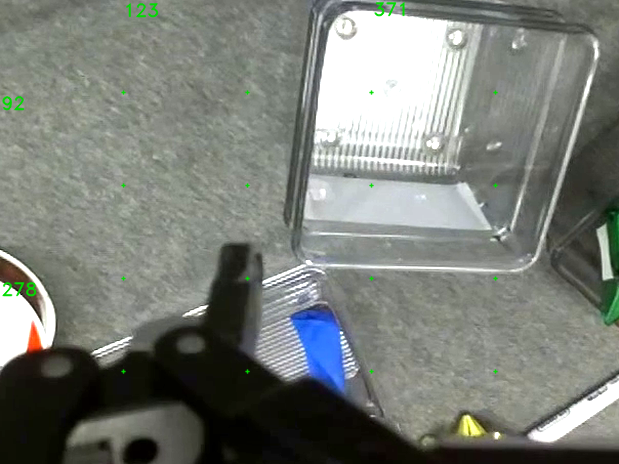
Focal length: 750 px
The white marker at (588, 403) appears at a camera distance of 0.502 m.
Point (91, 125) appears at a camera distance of 0.361 m.
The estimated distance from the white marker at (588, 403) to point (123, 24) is 0.378 m.
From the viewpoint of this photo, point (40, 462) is 0.090 m away.
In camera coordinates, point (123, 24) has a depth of 0.339 m.
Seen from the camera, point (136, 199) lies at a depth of 0.384 m.
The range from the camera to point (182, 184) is 0.384 m.
